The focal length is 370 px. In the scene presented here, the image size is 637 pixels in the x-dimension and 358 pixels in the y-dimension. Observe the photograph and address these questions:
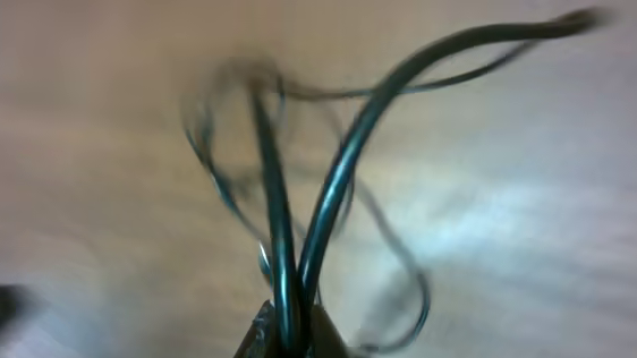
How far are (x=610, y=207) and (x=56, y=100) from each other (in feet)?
2.24

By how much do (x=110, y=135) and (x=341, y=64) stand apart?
32.4cm

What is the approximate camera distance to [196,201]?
0.41 meters

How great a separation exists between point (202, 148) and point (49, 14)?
1.380 feet

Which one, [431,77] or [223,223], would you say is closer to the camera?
[431,77]

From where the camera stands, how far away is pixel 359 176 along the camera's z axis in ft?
1.18

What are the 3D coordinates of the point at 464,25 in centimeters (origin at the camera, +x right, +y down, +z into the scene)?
(13.8, -14.6, 35.6)

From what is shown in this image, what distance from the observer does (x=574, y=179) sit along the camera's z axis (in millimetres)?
301

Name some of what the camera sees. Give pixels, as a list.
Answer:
- cables [273, 212]

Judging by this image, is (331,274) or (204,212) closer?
(331,274)

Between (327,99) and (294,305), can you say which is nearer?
(294,305)

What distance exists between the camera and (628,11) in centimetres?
31.3

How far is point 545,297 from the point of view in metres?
0.29

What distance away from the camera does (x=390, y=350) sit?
1.043ft

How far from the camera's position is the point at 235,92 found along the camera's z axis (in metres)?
0.43

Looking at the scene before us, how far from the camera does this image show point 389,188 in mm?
347

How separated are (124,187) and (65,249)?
0.12 meters

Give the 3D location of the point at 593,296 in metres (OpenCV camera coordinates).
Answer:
(0.206, 0.088, 0.281)
